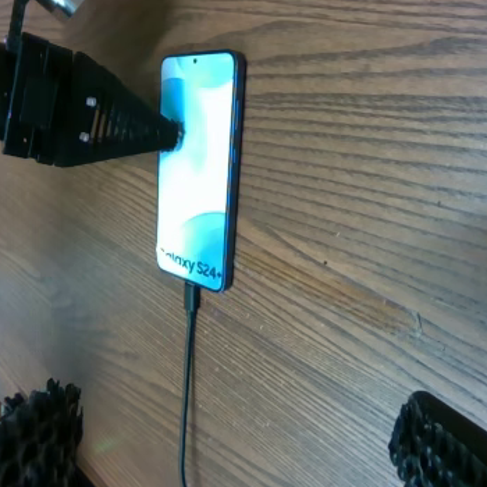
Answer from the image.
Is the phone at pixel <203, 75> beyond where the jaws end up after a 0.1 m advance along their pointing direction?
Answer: Yes.
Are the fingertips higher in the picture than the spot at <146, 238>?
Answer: No.
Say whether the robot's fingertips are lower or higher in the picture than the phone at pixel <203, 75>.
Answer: Lower.
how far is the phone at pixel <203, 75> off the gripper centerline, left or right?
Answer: Left: 1.2 in.
